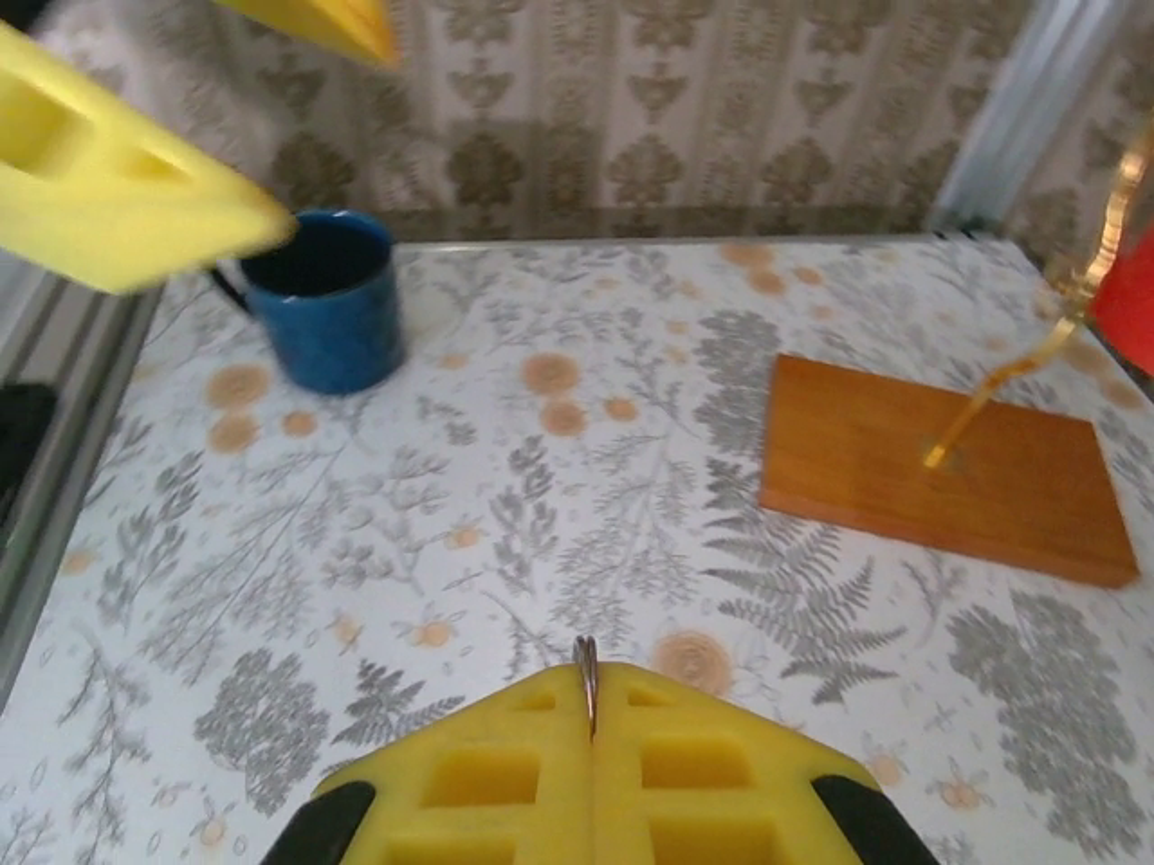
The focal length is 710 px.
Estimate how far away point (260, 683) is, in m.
0.333
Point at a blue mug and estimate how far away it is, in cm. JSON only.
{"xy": [334, 298], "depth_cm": 39.1}
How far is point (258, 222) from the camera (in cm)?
10.1
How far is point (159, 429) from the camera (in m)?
0.427
